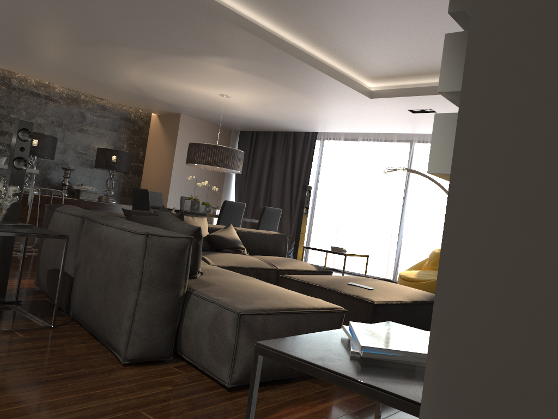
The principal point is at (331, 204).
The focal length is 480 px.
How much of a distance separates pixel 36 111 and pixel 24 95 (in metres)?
0.29

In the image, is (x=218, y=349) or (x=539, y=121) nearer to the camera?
(x=539, y=121)

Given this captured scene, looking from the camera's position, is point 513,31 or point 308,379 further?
point 308,379

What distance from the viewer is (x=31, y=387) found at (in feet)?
6.57

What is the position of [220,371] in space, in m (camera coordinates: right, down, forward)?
(-0.53, 0.80, 2.28)

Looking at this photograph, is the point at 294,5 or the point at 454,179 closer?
the point at 454,179

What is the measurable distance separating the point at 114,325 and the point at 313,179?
696 centimetres

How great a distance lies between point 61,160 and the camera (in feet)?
27.1

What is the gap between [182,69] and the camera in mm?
5982

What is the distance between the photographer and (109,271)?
2.59m

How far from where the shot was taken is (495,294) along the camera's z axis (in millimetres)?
550

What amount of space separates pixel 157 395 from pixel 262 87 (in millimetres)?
4805

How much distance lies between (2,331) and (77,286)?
1.43 ft

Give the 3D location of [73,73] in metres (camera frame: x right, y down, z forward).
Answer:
(-3.75, -1.91, 6.97)

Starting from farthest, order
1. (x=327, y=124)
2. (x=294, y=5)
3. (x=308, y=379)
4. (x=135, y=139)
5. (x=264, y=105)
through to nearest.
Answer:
1. (x=135, y=139)
2. (x=327, y=124)
3. (x=264, y=105)
4. (x=294, y=5)
5. (x=308, y=379)

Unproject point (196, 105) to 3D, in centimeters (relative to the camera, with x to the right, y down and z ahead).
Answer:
(-225, -166, 797)

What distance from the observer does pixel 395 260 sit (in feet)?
27.1

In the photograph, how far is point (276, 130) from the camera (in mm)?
9259

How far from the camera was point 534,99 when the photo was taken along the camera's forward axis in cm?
54

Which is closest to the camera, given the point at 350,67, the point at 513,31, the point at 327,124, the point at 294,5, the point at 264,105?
the point at 513,31

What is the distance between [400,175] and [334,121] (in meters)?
1.57

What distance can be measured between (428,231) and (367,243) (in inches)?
45.1

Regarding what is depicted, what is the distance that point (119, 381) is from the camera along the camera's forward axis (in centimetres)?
220
